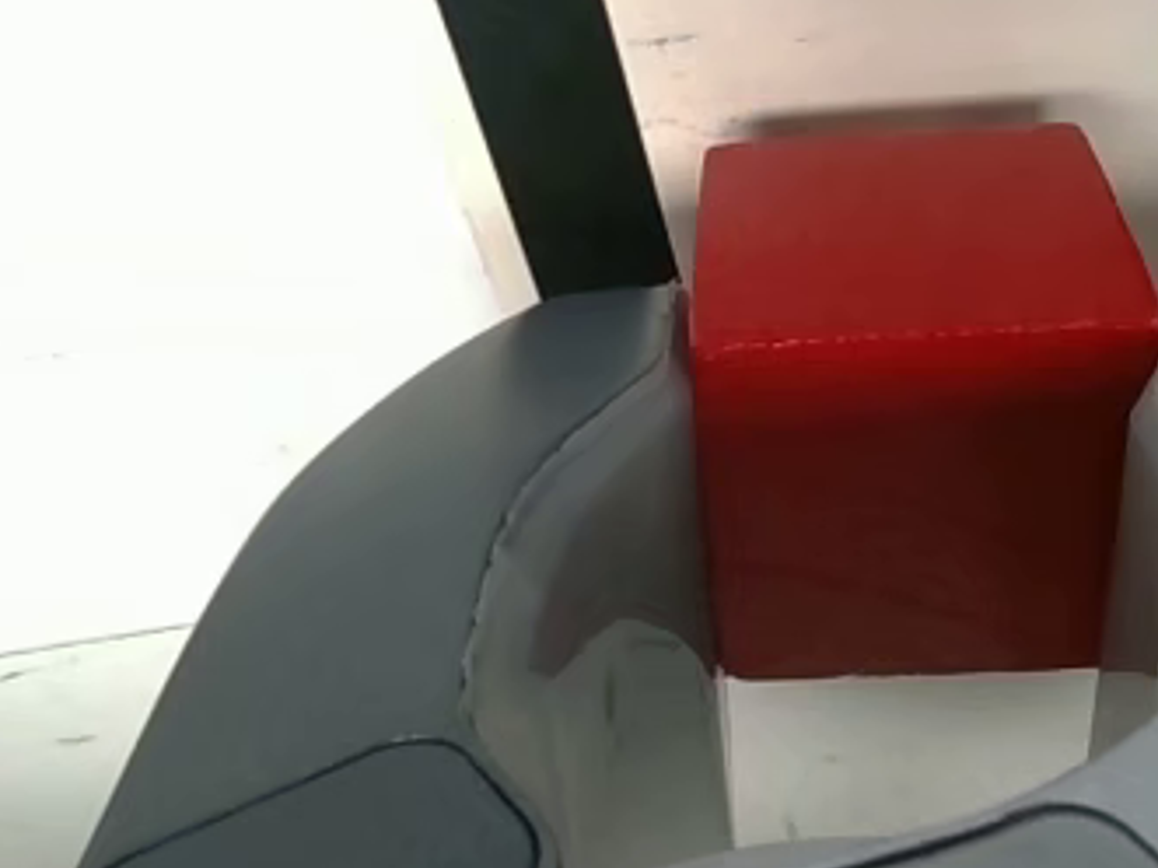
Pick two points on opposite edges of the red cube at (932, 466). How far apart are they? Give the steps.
Actual span ~ 5.6 cm
Opposite edges: (921, 124), (939, 673)
Span in pixels = sqrt((939 - 921)**2 + (673 - 124)**2) = 549 px
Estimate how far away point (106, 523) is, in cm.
19.8
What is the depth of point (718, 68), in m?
0.16
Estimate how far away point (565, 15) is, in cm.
15.2
